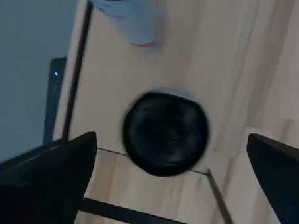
Prompt: distance left right from fingers to the dark-topped can located at (166, 132)? (in cm)
Response: Left 0.6 cm

Prompt: how much further does the gripper need to advance to be level with the dark-topped can located at (166, 132)
[a] 2.8 cm [b] 1.8 cm
Response: b

